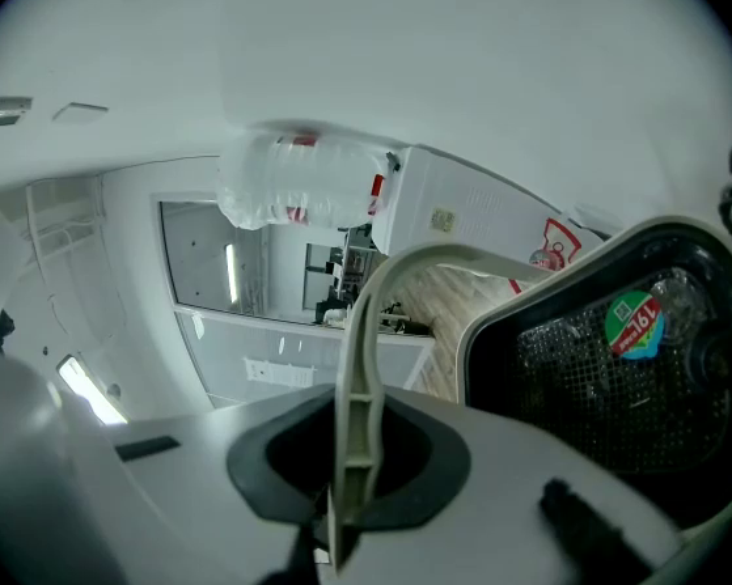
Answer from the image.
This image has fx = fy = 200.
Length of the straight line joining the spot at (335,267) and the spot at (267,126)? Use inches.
172.6
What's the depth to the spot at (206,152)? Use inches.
26.1
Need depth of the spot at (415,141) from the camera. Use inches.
14.9
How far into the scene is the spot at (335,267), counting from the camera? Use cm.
472.8
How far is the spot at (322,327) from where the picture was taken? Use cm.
156.3
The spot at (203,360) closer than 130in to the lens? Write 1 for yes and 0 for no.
1
